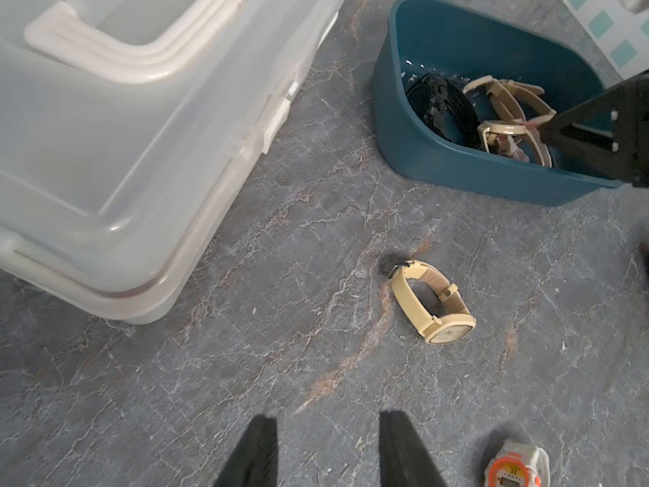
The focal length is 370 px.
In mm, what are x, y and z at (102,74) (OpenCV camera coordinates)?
(-81, -58, 131)

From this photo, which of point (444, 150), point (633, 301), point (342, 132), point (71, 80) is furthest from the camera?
point (633, 301)

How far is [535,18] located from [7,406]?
68.4cm

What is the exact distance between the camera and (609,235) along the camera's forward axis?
389mm

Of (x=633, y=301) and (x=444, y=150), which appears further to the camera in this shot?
(x=633, y=301)

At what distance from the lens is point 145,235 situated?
13.3 centimetres

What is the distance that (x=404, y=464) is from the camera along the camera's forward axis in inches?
2.97

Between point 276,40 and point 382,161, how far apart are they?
6.55 inches

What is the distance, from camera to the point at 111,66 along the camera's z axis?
0.134m

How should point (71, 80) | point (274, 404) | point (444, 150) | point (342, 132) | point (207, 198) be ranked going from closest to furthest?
1. point (71, 80)
2. point (207, 198)
3. point (274, 404)
4. point (444, 150)
5. point (342, 132)

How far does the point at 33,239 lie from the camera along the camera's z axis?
0.120 meters

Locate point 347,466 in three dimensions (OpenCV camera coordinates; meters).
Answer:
(0.015, 0.128, 0.231)

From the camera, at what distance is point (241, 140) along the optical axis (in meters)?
0.190

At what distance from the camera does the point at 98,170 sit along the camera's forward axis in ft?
0.389

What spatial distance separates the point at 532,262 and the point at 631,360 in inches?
4.67

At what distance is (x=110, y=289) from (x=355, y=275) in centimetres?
17.2

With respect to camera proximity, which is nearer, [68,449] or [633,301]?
[68,449]

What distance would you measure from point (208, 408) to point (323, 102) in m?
0.251

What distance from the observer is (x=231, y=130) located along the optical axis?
0.171 m

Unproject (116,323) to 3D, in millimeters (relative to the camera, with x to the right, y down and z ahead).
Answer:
(-124, 44, 220)

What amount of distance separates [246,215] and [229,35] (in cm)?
13.2

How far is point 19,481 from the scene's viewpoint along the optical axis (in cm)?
18.3

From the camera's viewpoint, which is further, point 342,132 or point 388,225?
point 342,132
